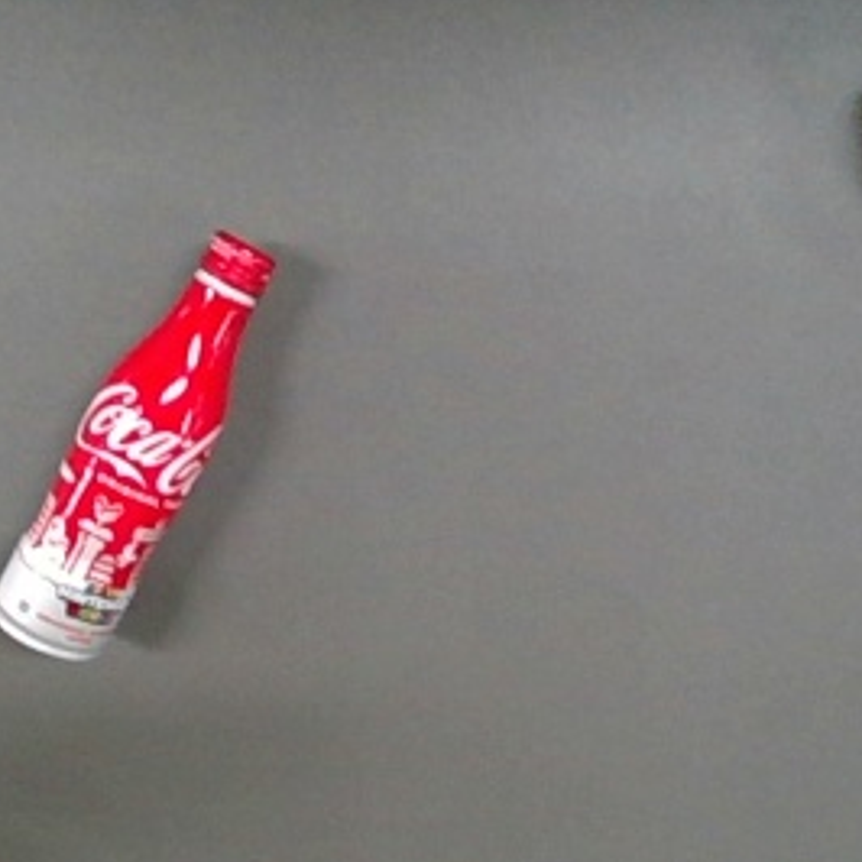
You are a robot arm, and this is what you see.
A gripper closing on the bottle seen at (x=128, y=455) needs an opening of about 0.053 m.
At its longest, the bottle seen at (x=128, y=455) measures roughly 0.190 m.
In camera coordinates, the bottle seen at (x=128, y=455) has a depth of 0.494 m.
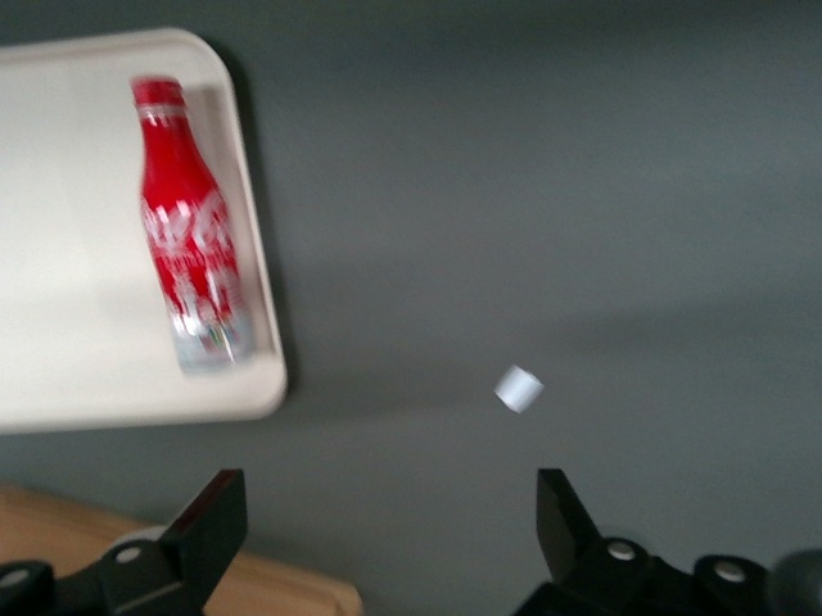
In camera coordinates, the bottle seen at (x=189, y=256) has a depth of 0.314 m.
